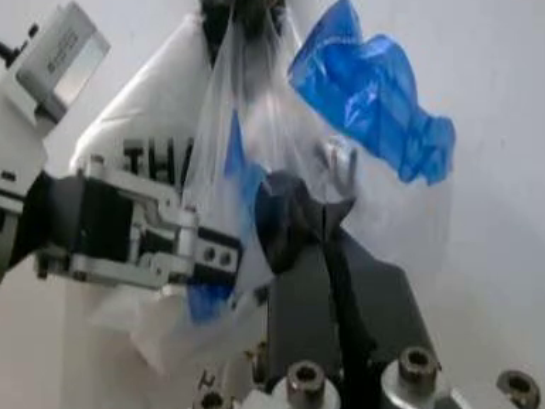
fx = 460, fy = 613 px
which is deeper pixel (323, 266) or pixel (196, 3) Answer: Pixel (196, 3) is deeper.
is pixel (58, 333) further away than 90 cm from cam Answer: no
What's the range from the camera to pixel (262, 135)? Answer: 43.1 cm.
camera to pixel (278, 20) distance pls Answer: 42.3 cm, roughly.
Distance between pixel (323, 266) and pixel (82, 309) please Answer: About 40.2 cm.
